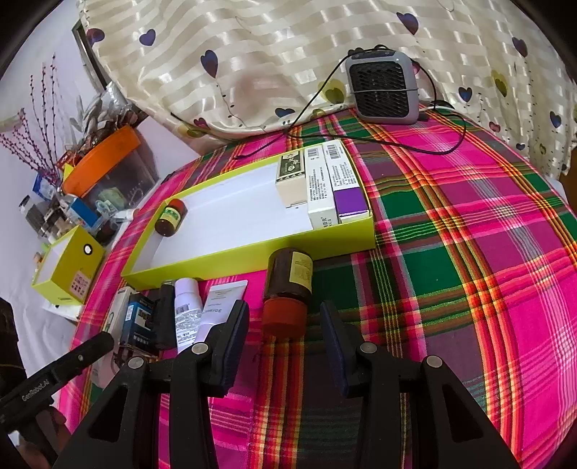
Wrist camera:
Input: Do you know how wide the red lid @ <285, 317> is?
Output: 2.6 cm
